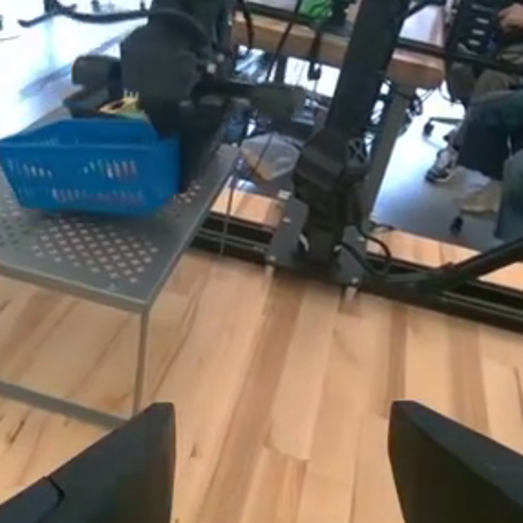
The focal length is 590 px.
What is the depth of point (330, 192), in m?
0.685
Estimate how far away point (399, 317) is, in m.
0.738
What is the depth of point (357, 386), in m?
0.632
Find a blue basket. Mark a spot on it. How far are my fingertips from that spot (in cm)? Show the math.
Where the fingertips would meet: at (291, 427), depth ≈ 11.0 cm
Blue basket: at (88, 165), depth ≈ 46.8 cm
Forward = object depth − fingertip depth = 46.8 − 11.0 = 35.8 cm
Right of the fingertips ≈ -12.7 cm
Down from the fingertips ≈ -14.4 cm
Distance = √(forward² + right² + down²) = √(35.8² + (-12.7)² + (-14.4)²) = 40.6 cm
